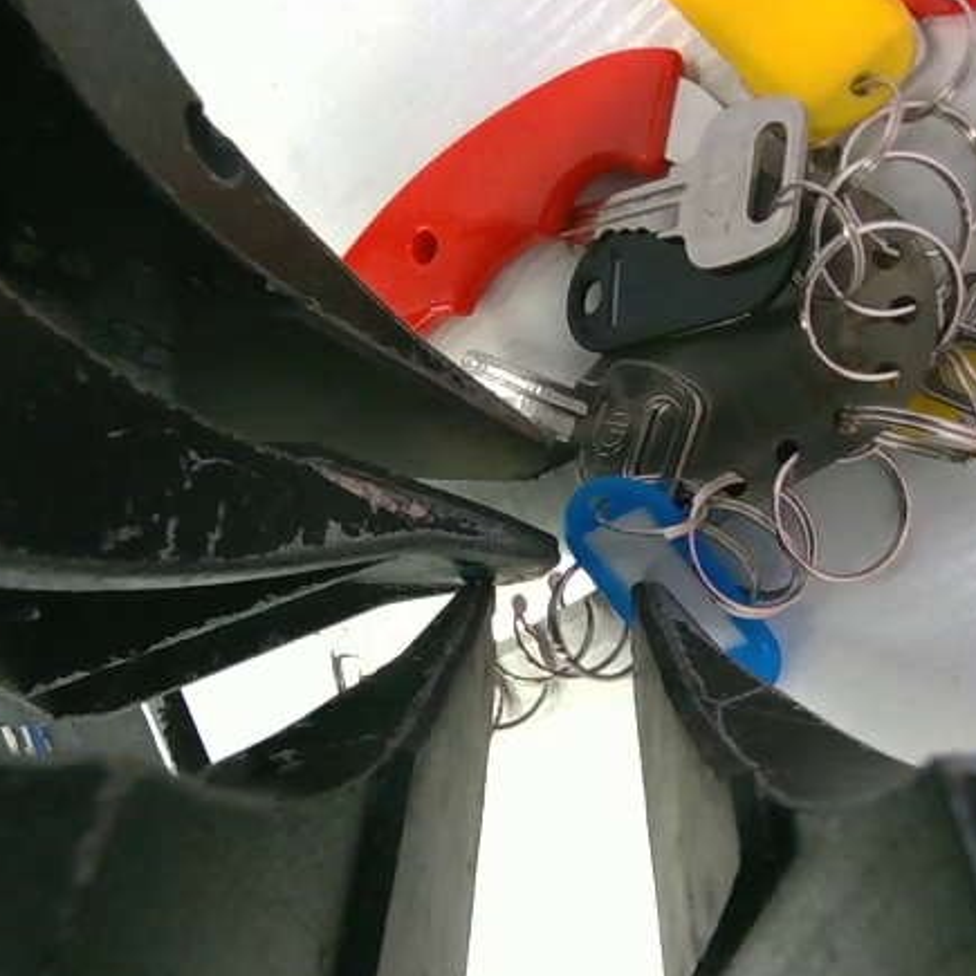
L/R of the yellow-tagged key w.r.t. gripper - Right
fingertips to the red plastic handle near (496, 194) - 0.07 metres
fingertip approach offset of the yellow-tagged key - 0.05 metres
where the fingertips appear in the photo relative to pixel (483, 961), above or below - Above
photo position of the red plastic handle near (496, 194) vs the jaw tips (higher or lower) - Higher
